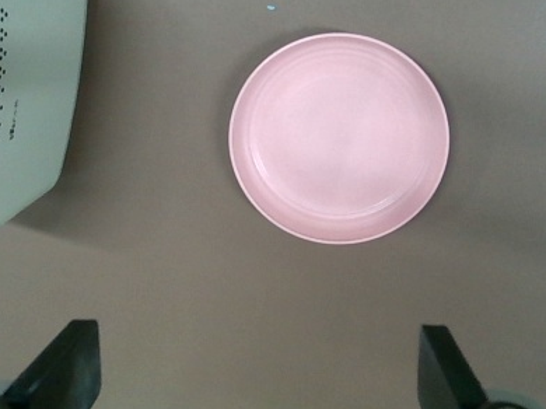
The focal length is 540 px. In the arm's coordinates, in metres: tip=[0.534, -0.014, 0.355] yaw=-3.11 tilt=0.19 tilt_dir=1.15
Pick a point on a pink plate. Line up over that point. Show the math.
Pink plate: at (338, 135)
Where the gripper would land: (313, 117)
Gap right in the picture ≈ 0.022 m
Gap up in the picture ≈ -0.018 m
Picture right, in the arm's axes = (cos(yaw), sin(yaw)) = (cos(-3.11), sin(-3.11)) = (-1.000, -0.032)
Picture up, in the arm's axes = (-sin(yaw), cos(yaw)) = (0.032, -1.000)
Move = gap right × picture right + gap up × picture up = 0.022 × (-1.000, -0.032) + (-0.018) × (0.032, -1.000) = (-0.023, 0.017) m
Goal = tip + move = (0.534, -0.014) + (-0.023, 0.017) = (0.511, 0.003) m
Length of the move = √((-0.023)² + 0.017²) = 0.029 m
Lined up before moving (within 0.02 m)? 0.029 ≥ 0.02, so no
